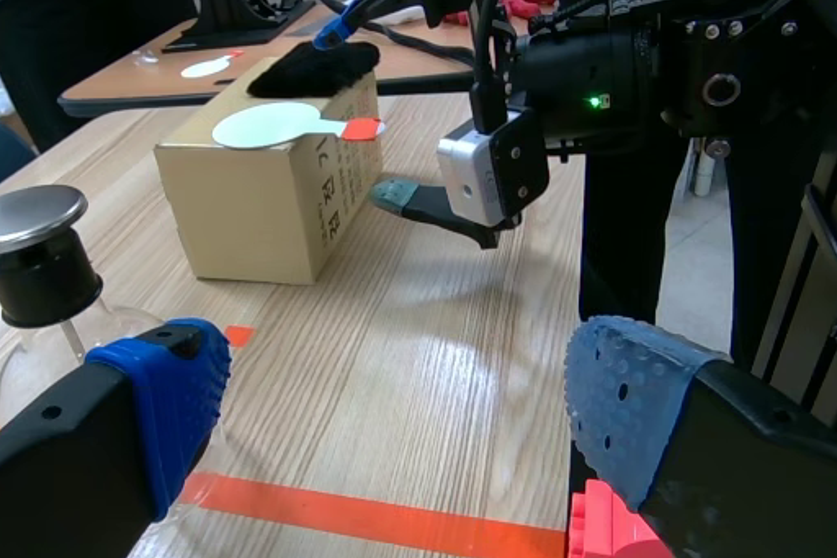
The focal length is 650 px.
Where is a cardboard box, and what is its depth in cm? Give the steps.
Position in the image: (260, 213)
Endpoints: (182, 126), (334, 245)
Size in the image = √((334 - 182)² + (245 - 126)²) = 193 px
Real size ≈ 13.0 cm
Depth = focal length · real size / size in the image = 650 · 13.0 / 193 = 43.8 cm
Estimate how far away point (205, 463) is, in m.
0.33
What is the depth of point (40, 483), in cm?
8.0
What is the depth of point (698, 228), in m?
1.73
